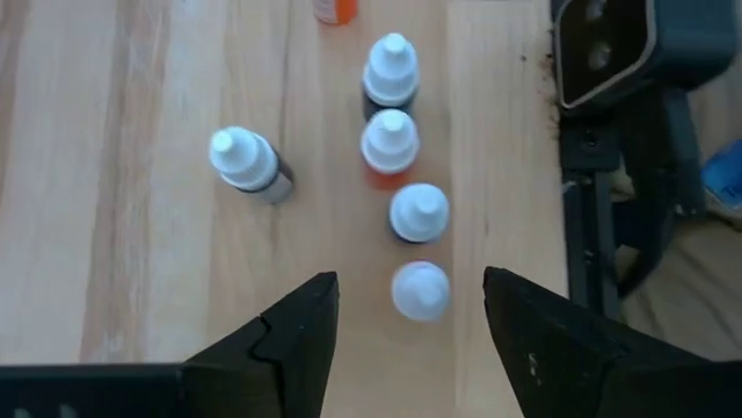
<question>In the real world, how wide is the white-capped dropper bottle at pixel [421, 288]? (Unit: millimetres) Return JSON.</question>
<answer>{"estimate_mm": 16}</answer>
